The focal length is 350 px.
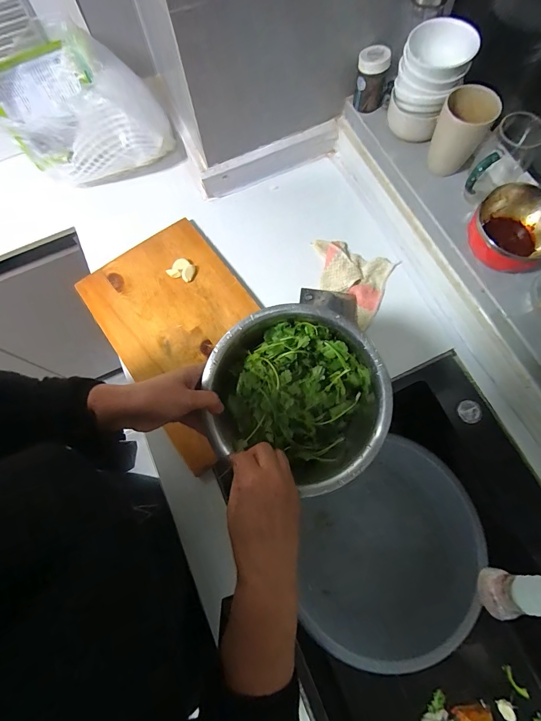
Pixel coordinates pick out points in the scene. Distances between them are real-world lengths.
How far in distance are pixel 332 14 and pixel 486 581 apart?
77.7cm

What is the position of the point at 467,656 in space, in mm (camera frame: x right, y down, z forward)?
(359, 540, 645)

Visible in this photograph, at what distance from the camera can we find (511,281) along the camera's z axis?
0.546 m

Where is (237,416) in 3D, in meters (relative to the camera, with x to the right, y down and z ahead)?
(-0.042, 0.070, 0.444)

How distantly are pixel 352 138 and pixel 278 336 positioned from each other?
48.0 centimetres

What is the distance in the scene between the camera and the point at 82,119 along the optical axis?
2.011 ft

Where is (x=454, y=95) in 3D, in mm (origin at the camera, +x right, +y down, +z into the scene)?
(274, -393, 525)

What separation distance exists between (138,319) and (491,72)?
70.0 cm

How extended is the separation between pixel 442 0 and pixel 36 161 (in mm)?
740

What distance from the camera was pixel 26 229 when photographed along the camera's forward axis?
2.969 ft

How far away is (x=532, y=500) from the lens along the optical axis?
2.166ft

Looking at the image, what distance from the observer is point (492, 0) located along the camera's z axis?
532 millimetres

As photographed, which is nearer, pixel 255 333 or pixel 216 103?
pixel 255 333

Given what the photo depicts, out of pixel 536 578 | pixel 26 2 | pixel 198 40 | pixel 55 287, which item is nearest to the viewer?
pixel 536 578

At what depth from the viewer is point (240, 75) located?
0.560m

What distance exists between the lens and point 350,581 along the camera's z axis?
2.219 feet

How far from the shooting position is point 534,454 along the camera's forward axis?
1.777 feet

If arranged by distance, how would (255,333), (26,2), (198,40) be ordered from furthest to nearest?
(26,2), (198,40), (255,333)

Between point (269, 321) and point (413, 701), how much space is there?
0.731m

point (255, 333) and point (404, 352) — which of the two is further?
point (404, 352)

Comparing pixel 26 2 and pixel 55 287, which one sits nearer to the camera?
pixel 26 2

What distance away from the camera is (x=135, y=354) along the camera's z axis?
606mm

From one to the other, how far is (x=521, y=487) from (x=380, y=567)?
0.315 meters
